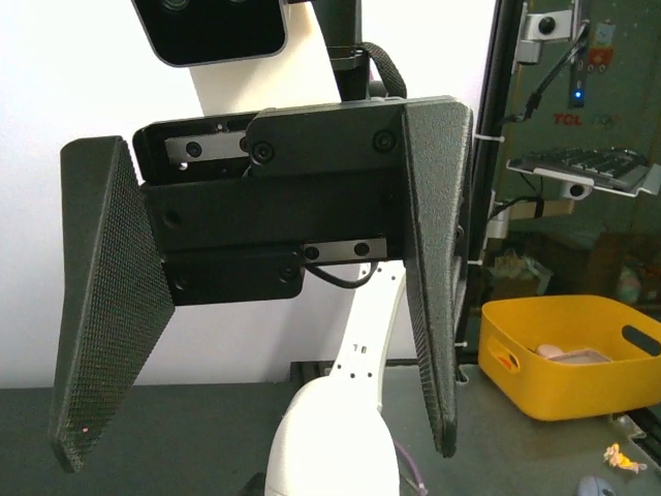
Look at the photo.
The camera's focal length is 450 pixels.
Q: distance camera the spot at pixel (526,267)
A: Approx. 292.9 centimetres
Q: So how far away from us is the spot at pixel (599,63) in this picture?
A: Approx. 249.5 centimetres
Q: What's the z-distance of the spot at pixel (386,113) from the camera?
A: Approx. 12.7 centimetres
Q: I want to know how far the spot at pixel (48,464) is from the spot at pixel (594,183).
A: Approx. 81.4 centimetres
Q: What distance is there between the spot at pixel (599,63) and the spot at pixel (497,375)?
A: Approx. 245.6 centimetres
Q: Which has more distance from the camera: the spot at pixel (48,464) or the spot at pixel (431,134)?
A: The spot at pixel (48,464)
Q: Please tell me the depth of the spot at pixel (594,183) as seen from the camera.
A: Approx. 61.4 centimetres
